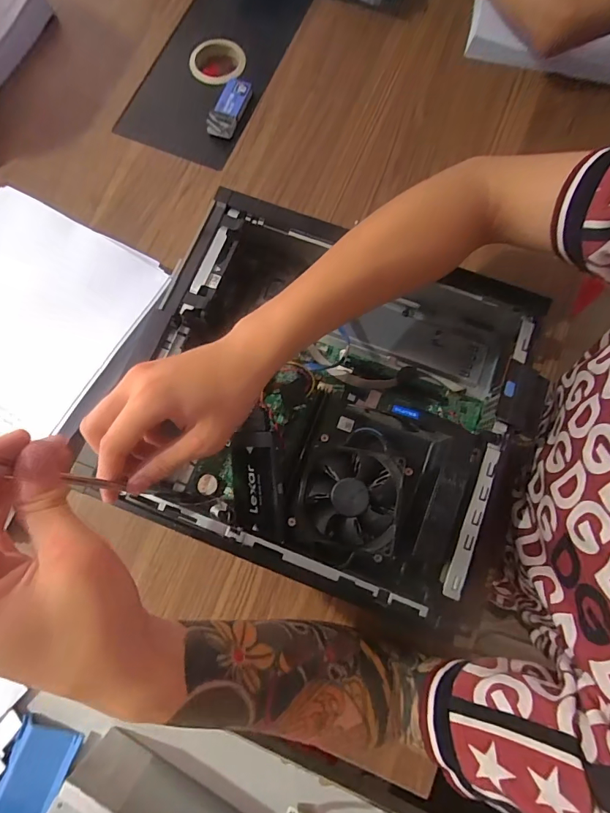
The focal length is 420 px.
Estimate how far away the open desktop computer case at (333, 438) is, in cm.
39.4
